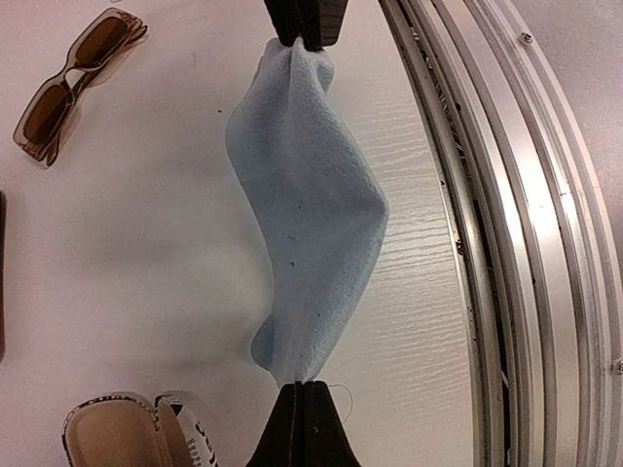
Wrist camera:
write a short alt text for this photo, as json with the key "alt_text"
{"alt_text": "a light blue cloth stretched between dark gripper tips above a white surface, with sunglasses, an open case and metal rails nearby"}
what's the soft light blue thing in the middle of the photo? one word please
cloth
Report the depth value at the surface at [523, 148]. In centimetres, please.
I'd estimate 17.2 centimetres.
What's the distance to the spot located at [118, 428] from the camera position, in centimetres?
Roughly 14.6 centimetres.
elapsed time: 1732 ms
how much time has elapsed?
1732 ms
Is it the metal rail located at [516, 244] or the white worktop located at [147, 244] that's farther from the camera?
The white worktop lies farther out.
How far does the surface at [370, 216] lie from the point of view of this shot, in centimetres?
Approximately 10.5 centimetres.
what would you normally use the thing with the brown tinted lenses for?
shielding eyes from the sun
